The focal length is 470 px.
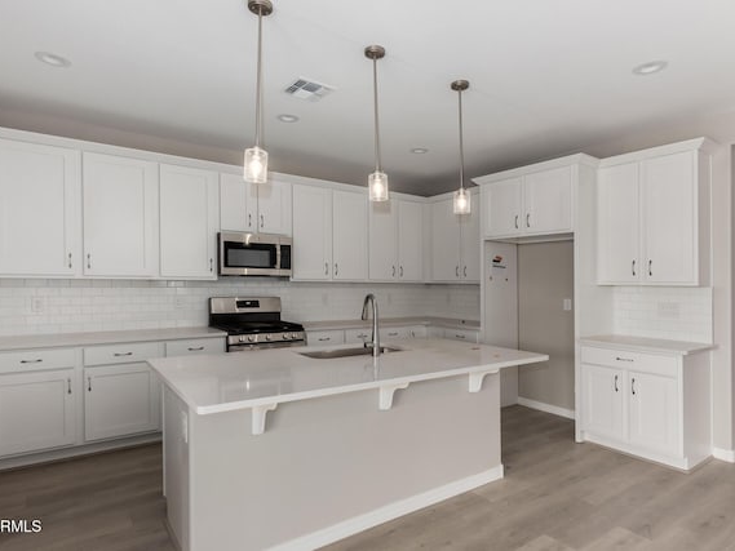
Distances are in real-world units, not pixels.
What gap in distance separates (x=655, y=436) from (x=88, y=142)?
503 centimetres

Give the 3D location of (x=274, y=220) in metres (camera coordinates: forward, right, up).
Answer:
(4.81, -0.95, 0.57)

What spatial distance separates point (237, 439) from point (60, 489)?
1.75 metres

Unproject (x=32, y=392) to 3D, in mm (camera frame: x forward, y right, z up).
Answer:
(3418, -2449, -860)

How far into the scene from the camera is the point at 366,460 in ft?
8.82

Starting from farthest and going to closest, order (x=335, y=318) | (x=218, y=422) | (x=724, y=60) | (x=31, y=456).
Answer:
1. (x=335, y=318)
2. (x=31, y=456)
3. (x=724, y=60)
4. (x=218, y=422)

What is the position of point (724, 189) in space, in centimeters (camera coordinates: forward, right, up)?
(376, 283, 69)

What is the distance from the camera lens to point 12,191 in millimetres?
3500

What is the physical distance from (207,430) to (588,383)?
3266 millimetres

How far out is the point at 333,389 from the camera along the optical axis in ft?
7.10

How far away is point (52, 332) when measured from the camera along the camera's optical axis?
3.92 metres

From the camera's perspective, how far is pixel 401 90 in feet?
11.0

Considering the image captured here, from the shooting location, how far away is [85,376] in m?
3.62

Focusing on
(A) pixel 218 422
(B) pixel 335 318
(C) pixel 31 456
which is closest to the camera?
(A) pixel 218 422

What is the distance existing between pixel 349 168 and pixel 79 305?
125 inches

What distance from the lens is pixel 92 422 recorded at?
3649 millimetres

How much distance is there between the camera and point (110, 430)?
12.2ft

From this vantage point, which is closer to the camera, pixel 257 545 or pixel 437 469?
pixel 257 545

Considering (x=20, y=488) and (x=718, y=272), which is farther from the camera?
(x=718, y=272)

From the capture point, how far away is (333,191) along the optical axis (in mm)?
5247

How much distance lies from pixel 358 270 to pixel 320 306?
0.61 metres

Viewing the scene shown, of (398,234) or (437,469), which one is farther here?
(398,234)

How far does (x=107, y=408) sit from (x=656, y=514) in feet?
12.8
